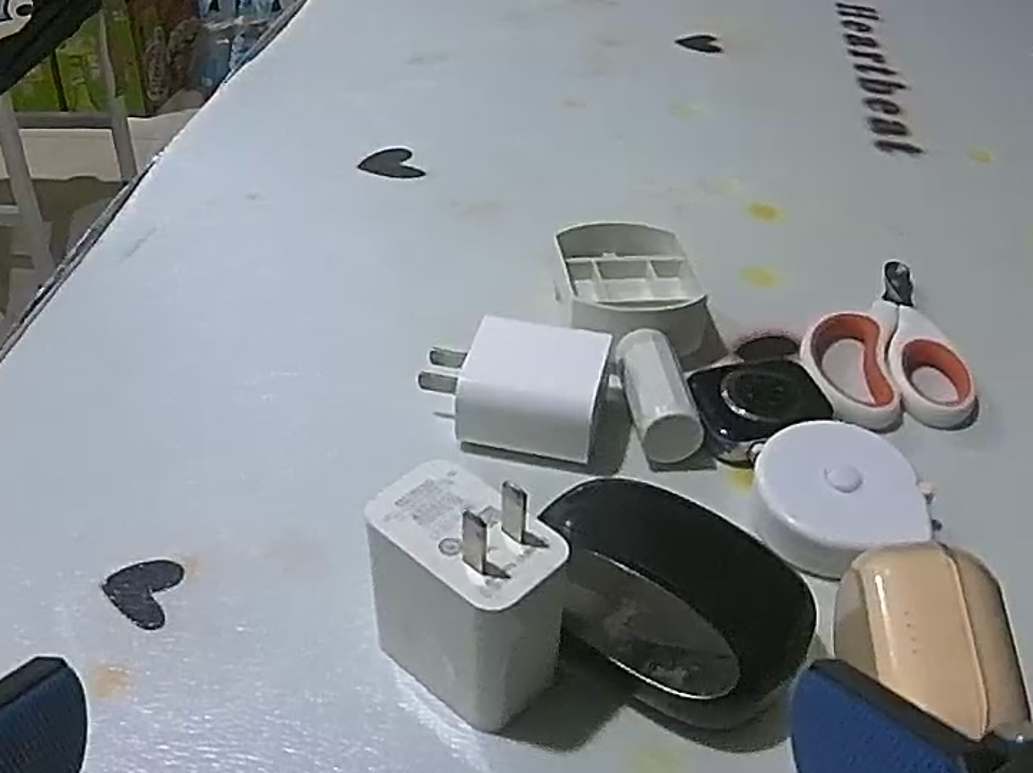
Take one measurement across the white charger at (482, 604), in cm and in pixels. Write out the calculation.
True span ≈ 5.9 cm
Edge pixels: (365, 507), (555, 665)
Span in pixels = √((555 - 365)² + (665 - 507)²) = 247 px
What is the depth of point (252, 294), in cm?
39.4
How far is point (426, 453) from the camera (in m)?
0.328
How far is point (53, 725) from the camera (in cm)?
12.4
